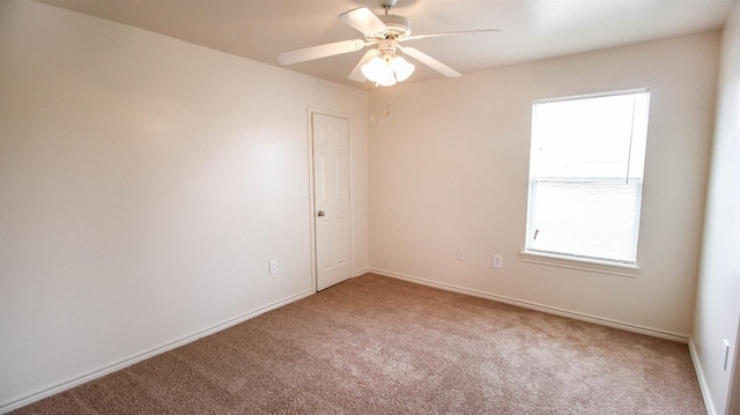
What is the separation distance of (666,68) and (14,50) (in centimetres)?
442

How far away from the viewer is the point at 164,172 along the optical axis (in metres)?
2.60

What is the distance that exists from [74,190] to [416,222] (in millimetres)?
3197

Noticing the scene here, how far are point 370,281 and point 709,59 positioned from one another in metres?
3.70

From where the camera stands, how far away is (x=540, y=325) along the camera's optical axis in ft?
10.1

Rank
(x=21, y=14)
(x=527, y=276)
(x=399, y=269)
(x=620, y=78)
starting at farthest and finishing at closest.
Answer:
1. (x=399, y=269)
2. (x=527, y=276)
3. (x=620, y=78)
4. (x=21, y=14)

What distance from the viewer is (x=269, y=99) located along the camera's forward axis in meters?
3.29

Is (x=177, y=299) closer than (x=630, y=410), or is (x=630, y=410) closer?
(x=630, y=410)

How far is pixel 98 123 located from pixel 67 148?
25 cm

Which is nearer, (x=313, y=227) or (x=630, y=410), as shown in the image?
(x=630, y=410)

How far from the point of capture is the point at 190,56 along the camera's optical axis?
2697 mm

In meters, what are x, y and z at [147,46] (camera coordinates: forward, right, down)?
(2.46, -1.62, -1.17)

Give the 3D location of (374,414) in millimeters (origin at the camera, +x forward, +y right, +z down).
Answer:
(1966, 23, 1202)

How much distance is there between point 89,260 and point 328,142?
2.45 metres

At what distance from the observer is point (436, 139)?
3.89 meters

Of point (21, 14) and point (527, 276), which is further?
point (527, 276)

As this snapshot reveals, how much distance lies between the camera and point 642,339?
2787mm

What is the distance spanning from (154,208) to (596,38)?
3616 millimetres

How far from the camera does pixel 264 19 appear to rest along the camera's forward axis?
2.24 meters

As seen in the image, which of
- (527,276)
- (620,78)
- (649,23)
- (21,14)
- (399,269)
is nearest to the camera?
(21,14)

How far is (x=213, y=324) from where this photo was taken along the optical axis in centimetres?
297

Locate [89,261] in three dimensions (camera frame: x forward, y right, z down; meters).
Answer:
(2.27, -1.88, 0.36)

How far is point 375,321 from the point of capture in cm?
315
